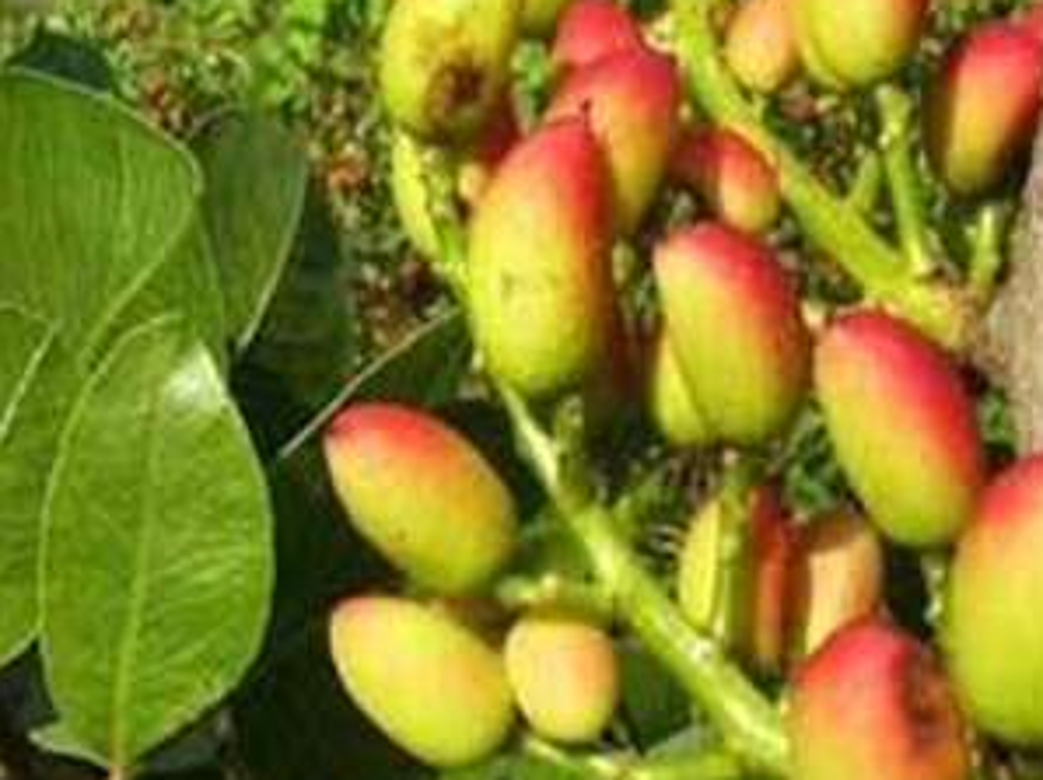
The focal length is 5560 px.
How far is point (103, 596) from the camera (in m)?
0.452
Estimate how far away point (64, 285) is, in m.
0.494
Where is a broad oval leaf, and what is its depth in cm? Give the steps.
Pixel: (152, 547)
Edge pixels: (127, 764), (173, 323)
Apparent span = sqrt((173 - 127)^2 + (764 - 323)^2) = 443 px
True span ≈ 3.6 cm
Depth = focal length * true span / apparent span = 5560 * 3.6 / 443 = 45.2 cm
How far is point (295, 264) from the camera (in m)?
0.510
